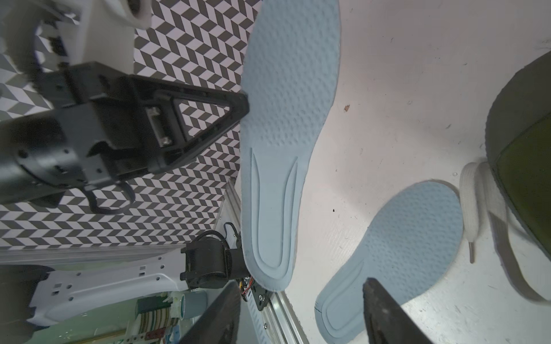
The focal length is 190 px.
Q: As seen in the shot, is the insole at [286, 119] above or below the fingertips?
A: The insole at [286, 119] appears above the fingertips in the shot.
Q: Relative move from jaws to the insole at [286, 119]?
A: Shift 0.003 m to the left, 0.060 m up and 0.081 m forward.
